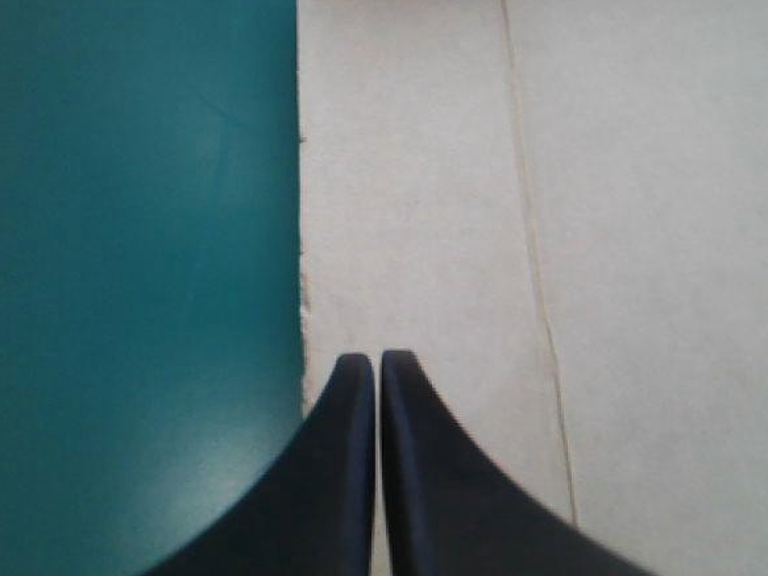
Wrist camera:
the bare teal-green table cover near (112, 207) from gripper fingertips (mm): 238
